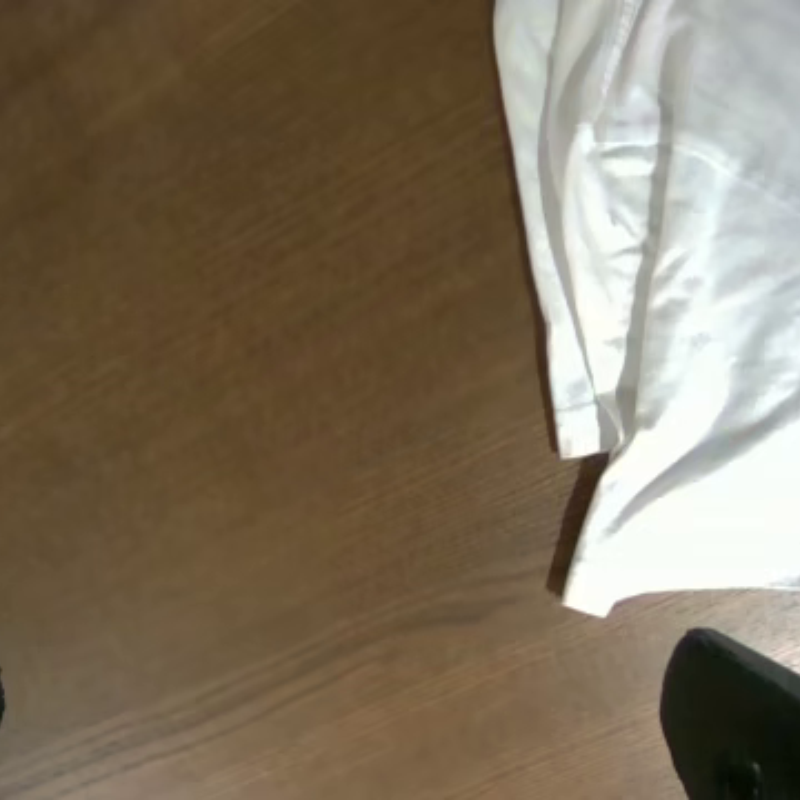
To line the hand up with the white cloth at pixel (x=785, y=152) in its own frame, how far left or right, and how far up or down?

178 millimetres to the right, then 42 millimetres up

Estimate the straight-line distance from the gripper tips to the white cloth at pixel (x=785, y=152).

About 292 millimetres

